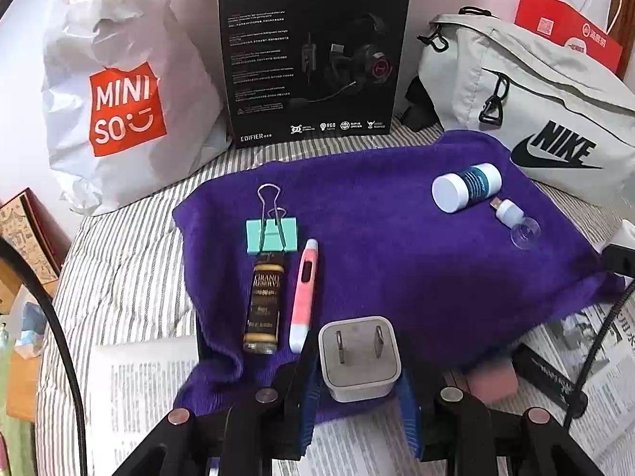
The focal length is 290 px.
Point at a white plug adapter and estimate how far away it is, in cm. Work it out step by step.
Pixel: (360, 358)
Opposite edges: (321, 365), (398, 352)
Size in the image = sqrt((398 - 321)^2 + (365 - 352)^2) = 78 px
True size ≈ 2.7 cm
Distance from the camera = focal length * true size / size in the image = 290 * 2.7 / 78 = 10.0 cm
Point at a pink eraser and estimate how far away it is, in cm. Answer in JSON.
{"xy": [493, 380], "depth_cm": 16.3}
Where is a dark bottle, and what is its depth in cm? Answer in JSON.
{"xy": [264, 308], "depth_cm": 18.9}
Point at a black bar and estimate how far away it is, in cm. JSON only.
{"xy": [548, 380], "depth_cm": 16.7}
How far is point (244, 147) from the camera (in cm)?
33.5
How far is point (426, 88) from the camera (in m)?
0.359
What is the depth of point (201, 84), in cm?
23.3
